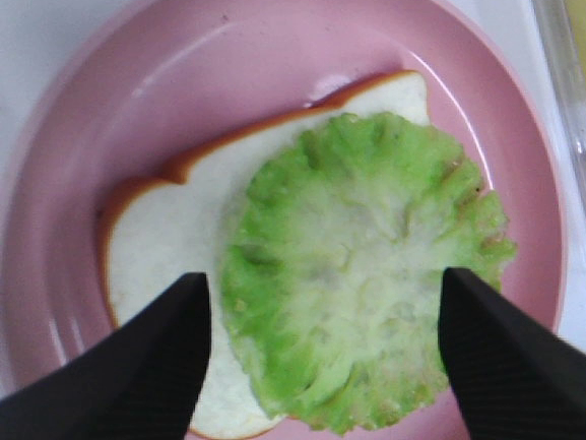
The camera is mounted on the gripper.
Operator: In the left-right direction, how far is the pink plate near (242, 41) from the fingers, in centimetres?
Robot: Estimate: 2.7 cm left.
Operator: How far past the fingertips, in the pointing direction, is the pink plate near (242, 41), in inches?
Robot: Around 3.1 in to go.
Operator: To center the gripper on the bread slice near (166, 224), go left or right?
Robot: Left, no doubt.
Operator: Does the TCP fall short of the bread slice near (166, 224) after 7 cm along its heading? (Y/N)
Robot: N
